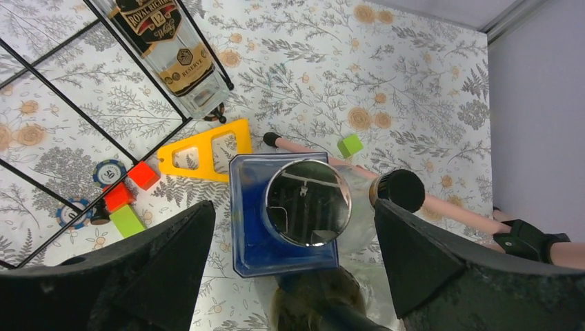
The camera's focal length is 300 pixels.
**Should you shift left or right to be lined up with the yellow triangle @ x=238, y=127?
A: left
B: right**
A

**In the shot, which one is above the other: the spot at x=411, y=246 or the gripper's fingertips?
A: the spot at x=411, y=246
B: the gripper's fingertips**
B

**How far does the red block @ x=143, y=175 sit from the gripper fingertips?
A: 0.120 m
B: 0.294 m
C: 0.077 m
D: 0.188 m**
B

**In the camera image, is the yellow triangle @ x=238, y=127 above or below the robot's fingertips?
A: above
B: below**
A

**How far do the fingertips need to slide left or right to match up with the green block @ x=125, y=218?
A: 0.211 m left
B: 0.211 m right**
A

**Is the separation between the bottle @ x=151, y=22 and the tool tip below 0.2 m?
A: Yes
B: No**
B

